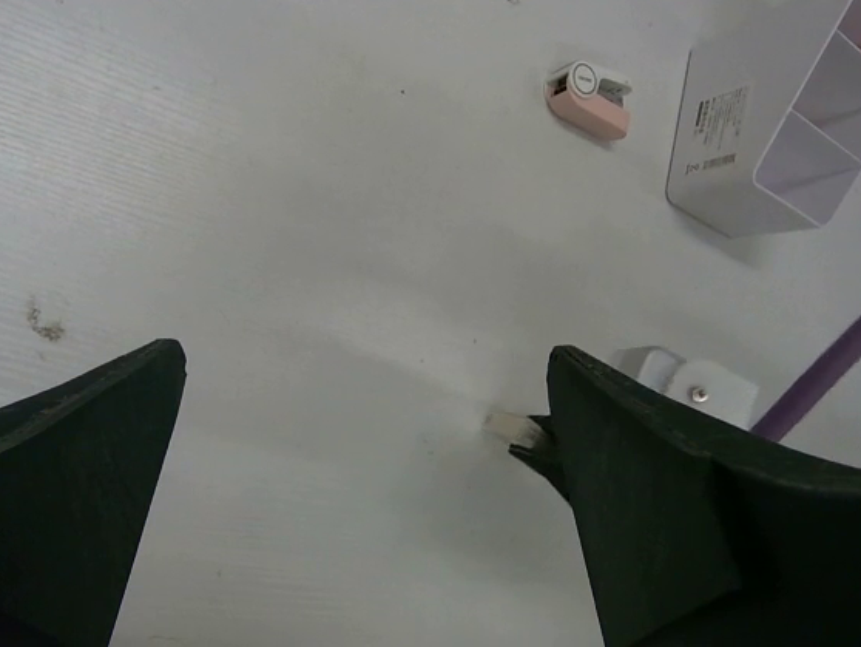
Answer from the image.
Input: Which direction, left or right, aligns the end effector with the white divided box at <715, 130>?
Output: Right
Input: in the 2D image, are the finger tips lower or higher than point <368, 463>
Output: Higher
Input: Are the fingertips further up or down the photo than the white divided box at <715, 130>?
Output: Down
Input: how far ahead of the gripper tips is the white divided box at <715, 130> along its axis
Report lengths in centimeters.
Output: ~28.9 centimetres
